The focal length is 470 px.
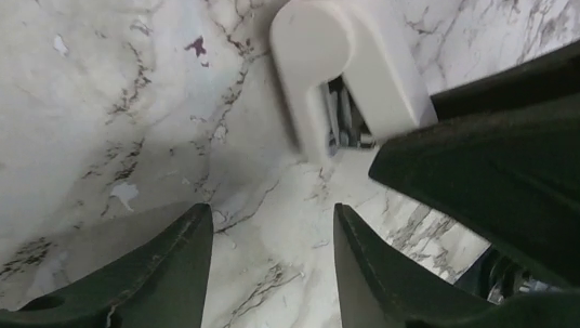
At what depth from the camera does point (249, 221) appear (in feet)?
0.564

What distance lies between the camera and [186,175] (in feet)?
0.480

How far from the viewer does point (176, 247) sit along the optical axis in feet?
0.351

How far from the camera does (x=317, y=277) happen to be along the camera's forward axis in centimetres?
21.2

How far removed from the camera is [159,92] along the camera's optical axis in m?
0.132

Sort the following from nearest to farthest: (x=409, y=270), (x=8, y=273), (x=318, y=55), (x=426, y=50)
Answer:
(x=409, y=270), (x=8, y=273), (x=318, y=55), (x=426, y=50)

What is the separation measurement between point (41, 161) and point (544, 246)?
0.142m

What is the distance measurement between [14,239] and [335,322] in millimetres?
161

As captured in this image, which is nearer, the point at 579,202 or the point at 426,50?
the point at 579,202

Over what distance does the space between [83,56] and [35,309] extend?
6.5 centimetres

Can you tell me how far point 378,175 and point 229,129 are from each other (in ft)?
0.166

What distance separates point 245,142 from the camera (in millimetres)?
160

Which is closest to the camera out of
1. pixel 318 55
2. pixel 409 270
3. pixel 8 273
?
pixel 409 270

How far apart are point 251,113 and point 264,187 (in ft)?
0.098

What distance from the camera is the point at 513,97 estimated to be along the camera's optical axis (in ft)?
0.498

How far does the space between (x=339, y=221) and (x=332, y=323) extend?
4.51 inches

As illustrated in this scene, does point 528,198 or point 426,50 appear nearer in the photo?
point 528,198

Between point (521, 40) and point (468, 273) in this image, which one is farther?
point (468, 273)

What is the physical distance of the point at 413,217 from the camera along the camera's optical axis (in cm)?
26.3

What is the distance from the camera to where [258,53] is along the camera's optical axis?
153mm

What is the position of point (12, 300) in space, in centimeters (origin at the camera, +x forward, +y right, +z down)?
(11.9, -7.0, 3.5)

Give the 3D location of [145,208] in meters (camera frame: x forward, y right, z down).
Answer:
(0.139, -0.043, 0.013)

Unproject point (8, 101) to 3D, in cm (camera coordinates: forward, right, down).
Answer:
(10.6, -6.4, -1.4)
